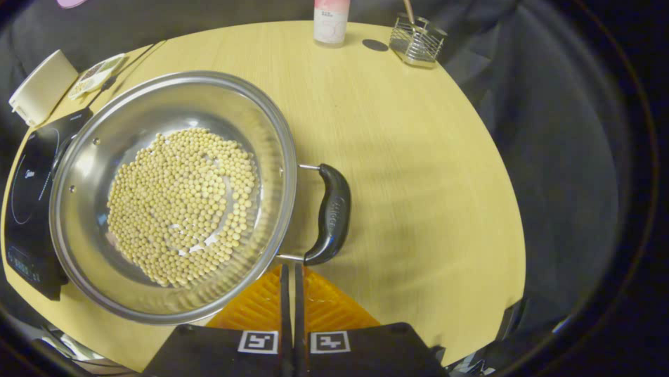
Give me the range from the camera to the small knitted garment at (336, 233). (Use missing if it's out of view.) missing
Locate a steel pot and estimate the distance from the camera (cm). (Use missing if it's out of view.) (121, 145), 18.4 centimeters
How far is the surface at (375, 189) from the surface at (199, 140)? Approx. 21.0 centimeters.
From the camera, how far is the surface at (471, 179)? Approx. 26.9 centimeters.
